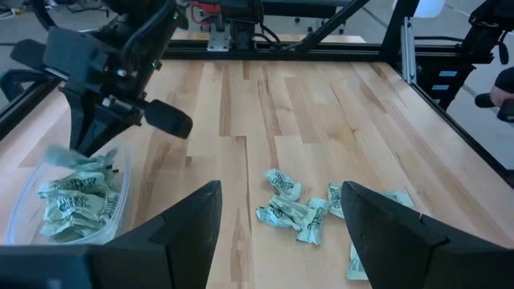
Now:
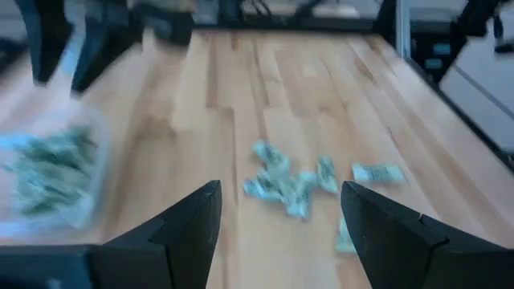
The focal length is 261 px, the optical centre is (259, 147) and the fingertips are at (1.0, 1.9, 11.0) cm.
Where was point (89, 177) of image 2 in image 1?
[113, 204]
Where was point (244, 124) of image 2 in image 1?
[256, 151]
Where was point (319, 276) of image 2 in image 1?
out of view
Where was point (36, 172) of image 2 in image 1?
[65, 199]
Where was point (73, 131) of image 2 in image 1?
[98, 160]
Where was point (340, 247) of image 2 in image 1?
[352, 275]
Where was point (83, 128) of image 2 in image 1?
[107, 157]
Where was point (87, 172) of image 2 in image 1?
[111, 199]
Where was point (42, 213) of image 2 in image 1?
[71, 239]
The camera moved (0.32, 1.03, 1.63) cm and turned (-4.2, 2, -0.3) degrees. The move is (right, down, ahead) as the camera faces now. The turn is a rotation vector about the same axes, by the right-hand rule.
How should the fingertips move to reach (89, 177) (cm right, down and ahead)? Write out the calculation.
In image 1: (113, 204)
Lens distortion: small
Without the rotation = (113, 204) rotated by (4.2, -2, 0.3) degrees = (103, 184)
Shift in x = 103 - 89 = 14 px
Pixels from centre = 103 - 259 = -156 px
Depth = (focal length * move right - pixels from centre * move ahead) / shift = (261 * 0.32 - (-156) * 1.63) / 14 = (83.52 - (-254.28)) / 14 = 337.8 / 14 = 24.1 cm
Right of the camera: about -15.9 cm
Down from the camera: about 2.8 cm
Offset = (right, down, depth) - fingertips = (-15.9, 2.8, 24.1) - (1.0, 1.9, 11.0) = (-16.9, 0.9, 13.1) cm
If I closed now, would that point be between the fingertips? no
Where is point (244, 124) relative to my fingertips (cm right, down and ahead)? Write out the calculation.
In image 1: (256, 151)
Lens distortion: small
Without the rotation = (256, 151) rotated by (4.2, -2, 0.3) degrees = (247, 132)
Shift in y = 132 - 124 = 8 px, too small to triangulate
Estimated depth: about 36.7 cm
Right of the camera = (x - centre x) * depth / focal length = (244 - 259) * 36.7 / 261 = -2.1 cm
Down from the camera = (y - centre y) * depth / focal length = (124 - 147) * 36.7 / 261 = -3.2 cm
Offset = (right, down, depth) - fingertips = (-2.1, -3.2, 36.7) - (1.0, 1.9, 11.0) = (-3.1, -5.1, 25.7) cm
If I closed now, would that point be between the fingertips? no
